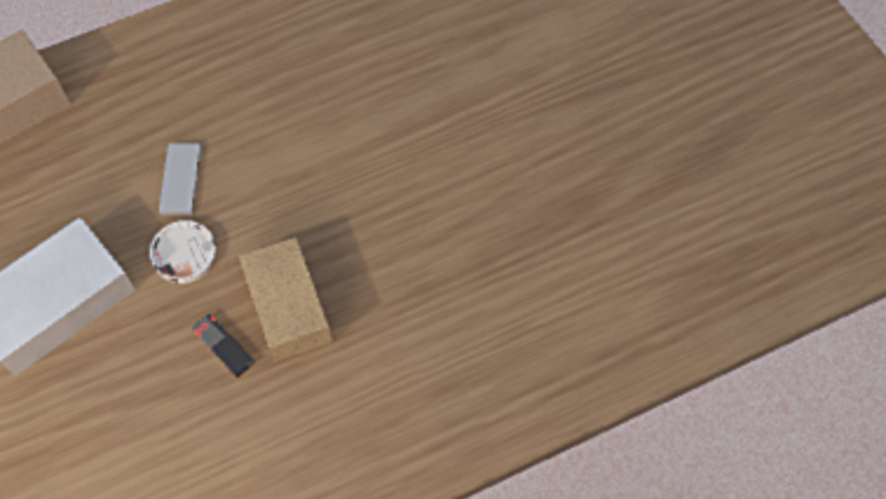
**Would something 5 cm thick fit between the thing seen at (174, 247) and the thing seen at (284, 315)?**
No

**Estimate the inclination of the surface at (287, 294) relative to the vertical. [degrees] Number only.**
90

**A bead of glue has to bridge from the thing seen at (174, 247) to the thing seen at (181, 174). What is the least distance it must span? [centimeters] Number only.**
1

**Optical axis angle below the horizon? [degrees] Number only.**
64

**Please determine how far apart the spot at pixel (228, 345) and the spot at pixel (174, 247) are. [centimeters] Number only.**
10

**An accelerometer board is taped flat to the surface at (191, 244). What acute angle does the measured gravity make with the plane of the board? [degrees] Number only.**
89

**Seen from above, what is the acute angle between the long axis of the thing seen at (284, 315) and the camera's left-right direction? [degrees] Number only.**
69

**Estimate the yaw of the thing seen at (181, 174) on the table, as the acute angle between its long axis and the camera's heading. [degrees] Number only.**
3

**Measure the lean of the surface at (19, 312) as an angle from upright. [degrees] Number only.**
90

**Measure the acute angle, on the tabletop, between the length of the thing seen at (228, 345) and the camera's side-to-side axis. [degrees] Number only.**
45

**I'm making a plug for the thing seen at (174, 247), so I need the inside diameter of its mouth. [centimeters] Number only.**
5

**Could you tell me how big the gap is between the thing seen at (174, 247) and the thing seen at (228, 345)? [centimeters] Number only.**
3

